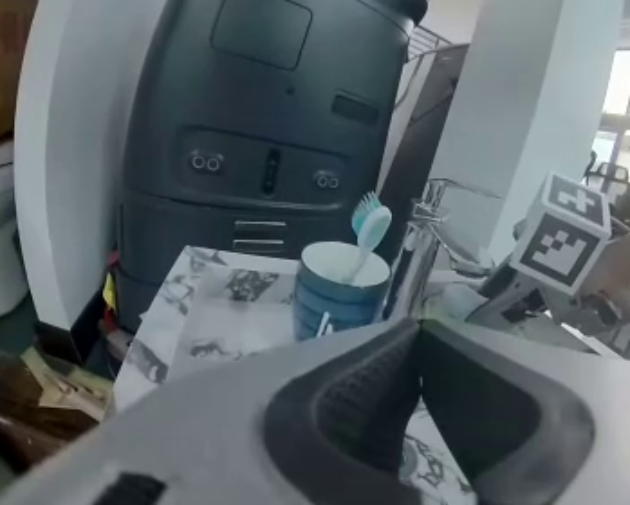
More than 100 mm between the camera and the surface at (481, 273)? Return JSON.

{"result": true}

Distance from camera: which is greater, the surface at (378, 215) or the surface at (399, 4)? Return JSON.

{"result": "surface at (399, 4)"}

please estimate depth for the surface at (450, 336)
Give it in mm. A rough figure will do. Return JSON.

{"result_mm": 89}

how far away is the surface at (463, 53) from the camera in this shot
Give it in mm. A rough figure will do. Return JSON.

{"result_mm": 561}

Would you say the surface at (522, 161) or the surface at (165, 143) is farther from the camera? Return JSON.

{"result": "surface at (165, 143)"}

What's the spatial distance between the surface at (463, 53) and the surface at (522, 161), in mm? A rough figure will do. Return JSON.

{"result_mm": 527}

